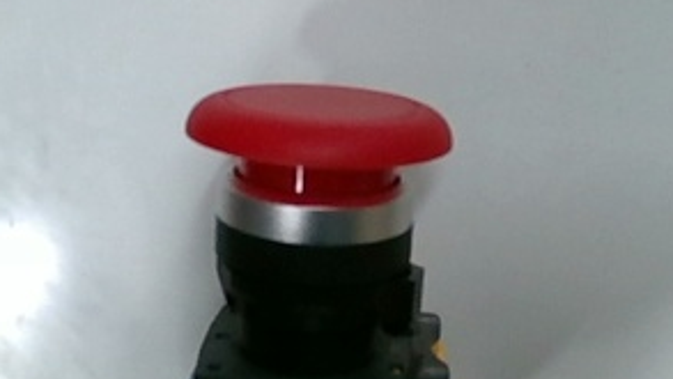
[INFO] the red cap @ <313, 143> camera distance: 4.8 in
